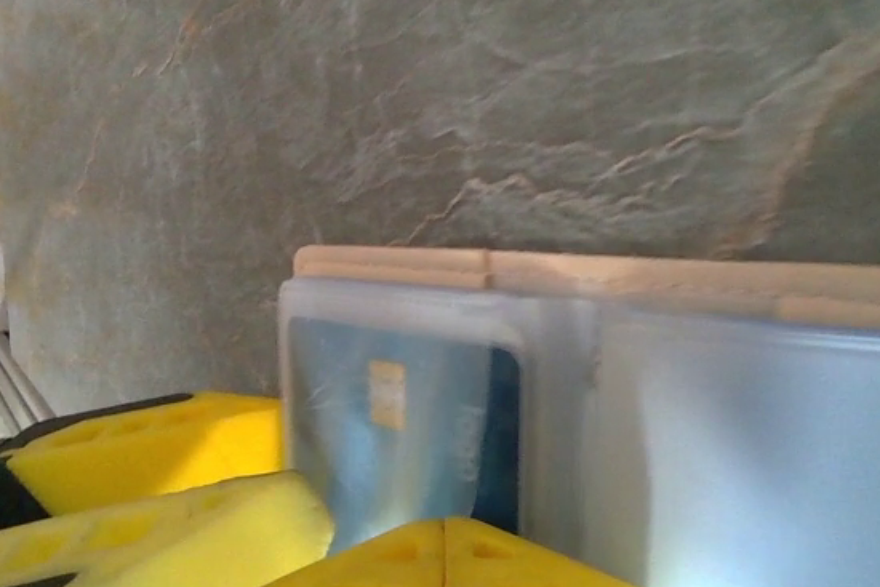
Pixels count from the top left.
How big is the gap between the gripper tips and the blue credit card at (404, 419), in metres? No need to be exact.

0.02

